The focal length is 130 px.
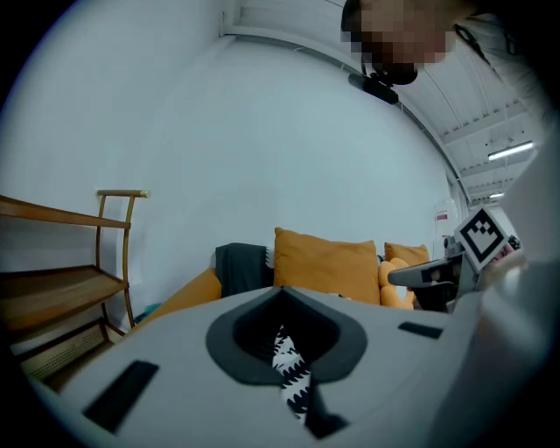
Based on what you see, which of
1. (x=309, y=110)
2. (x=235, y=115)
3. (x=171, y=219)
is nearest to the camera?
(x=171, y=219)

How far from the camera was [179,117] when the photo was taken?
514 millimetres

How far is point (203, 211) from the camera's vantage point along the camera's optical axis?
53.7 centimetres

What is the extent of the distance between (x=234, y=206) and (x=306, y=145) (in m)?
0.524

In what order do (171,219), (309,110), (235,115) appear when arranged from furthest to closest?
(309,110)
(235,115)
(171,219)

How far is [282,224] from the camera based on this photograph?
2.021ft

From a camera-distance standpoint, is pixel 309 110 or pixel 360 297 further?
pixel 309 110

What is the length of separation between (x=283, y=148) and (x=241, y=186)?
0.310m

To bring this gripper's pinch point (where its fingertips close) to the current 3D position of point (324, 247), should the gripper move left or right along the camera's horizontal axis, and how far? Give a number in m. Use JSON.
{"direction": "right", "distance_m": 0.144}

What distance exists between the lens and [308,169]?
2.207 ft

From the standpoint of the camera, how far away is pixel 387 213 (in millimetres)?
798

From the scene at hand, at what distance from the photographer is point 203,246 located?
524 millimetres

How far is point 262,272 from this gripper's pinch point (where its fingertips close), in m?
0.418

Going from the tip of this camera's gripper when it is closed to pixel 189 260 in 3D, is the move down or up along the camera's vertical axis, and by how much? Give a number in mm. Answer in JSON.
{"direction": "down", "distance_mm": 108}

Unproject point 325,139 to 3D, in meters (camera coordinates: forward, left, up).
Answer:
(0.722, -0.278, 0.527)

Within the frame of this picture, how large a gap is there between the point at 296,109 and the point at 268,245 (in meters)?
0.855

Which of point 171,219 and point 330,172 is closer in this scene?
point 171,219

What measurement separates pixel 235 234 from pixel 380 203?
932 mm

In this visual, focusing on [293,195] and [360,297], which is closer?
[360,297]

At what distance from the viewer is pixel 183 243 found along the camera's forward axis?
50.3cm

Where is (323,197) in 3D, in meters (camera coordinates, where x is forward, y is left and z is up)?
(0.680, -0.224, 0.141)

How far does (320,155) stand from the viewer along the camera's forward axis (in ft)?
2.298

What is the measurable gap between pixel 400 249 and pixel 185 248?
1120 millimetres

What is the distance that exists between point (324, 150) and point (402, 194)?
2.695ft

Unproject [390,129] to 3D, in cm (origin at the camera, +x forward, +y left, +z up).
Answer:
(95.4, -112.8, 97.0)

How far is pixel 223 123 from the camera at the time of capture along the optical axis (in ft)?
1.900

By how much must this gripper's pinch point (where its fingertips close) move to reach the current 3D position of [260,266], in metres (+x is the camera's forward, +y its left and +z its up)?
(0.393, 0.091, -0.116)
